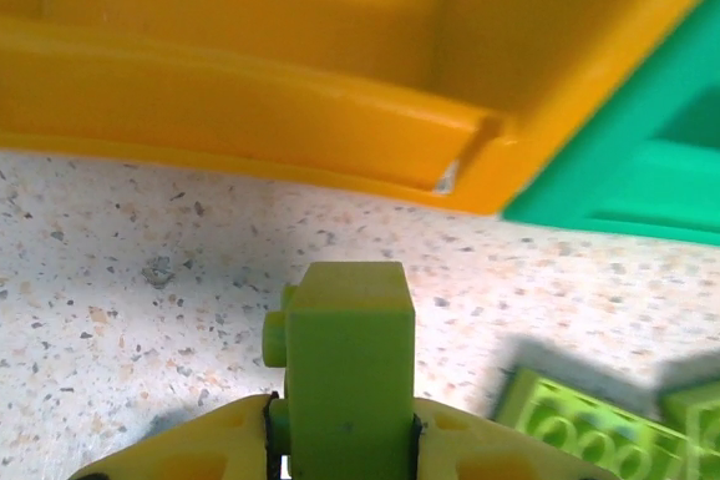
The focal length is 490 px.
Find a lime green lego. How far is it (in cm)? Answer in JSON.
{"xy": [348, 372], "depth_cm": 7.7}
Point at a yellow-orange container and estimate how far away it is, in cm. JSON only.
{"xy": [248, 85], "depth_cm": 8.5}
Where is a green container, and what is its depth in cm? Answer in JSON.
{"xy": [634, 147], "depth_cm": 9.4}
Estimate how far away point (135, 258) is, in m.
0.13
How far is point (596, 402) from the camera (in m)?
0.15
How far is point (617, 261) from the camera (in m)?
0.16
